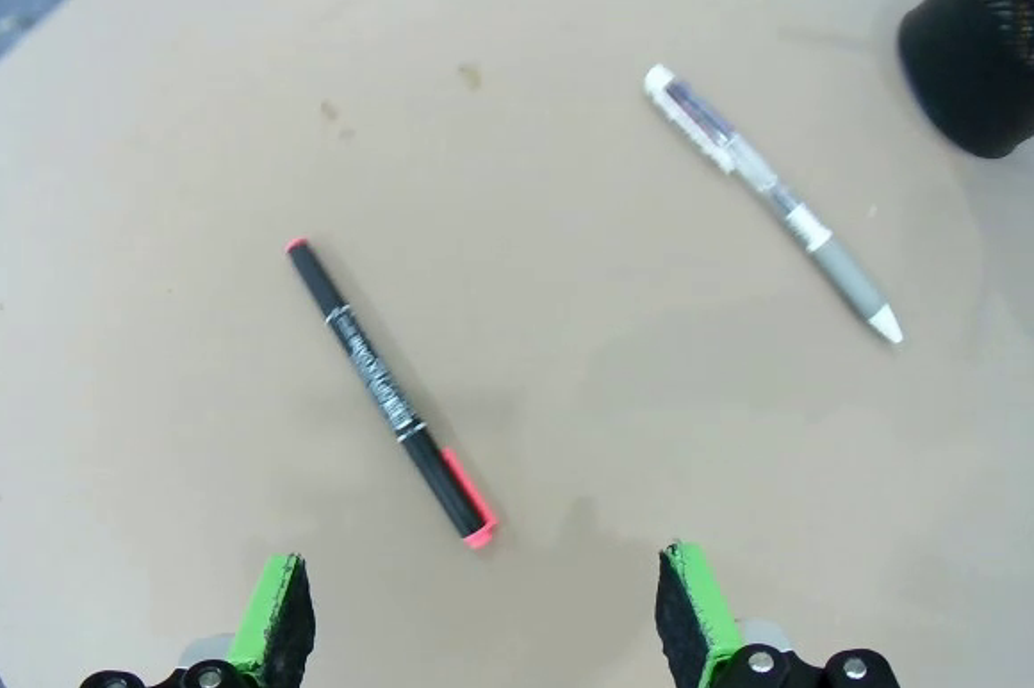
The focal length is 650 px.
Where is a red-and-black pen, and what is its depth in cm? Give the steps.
Location: (389, 393)
Edge pixels: (290, 241), (487, 543)
Apparent span = sqrt((487 - 290)^2 + (543 - 241)^2) = 361 px
Real span: about 13.4 cm
Depth = focal length * real span / apparent span = 650 * 13.4 / 361 = 24.1 cm
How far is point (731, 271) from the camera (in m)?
0.224
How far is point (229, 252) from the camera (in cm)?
24.6
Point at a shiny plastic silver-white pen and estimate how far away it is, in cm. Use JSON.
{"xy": [769, 198], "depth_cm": 21.8}
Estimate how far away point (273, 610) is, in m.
0.116
